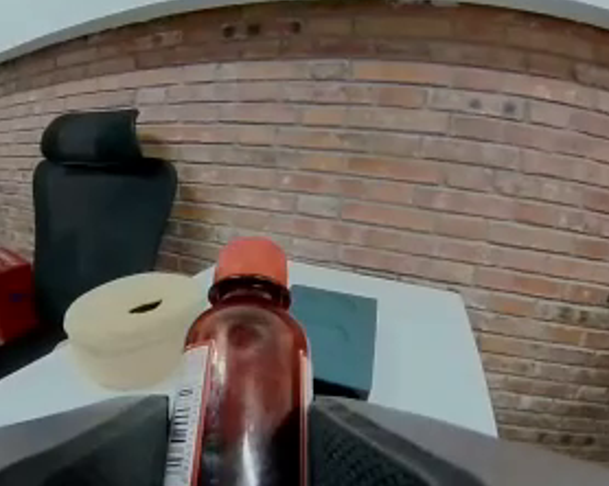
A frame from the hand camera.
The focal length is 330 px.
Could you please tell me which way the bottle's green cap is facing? Upward, but the cap is orange-red, not green
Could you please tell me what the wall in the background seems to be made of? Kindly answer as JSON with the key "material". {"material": "brick"}
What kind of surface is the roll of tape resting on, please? A white tabletop
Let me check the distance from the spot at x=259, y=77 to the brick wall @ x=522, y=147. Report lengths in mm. ~694 millimetres
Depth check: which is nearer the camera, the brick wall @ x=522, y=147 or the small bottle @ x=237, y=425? the small bottle
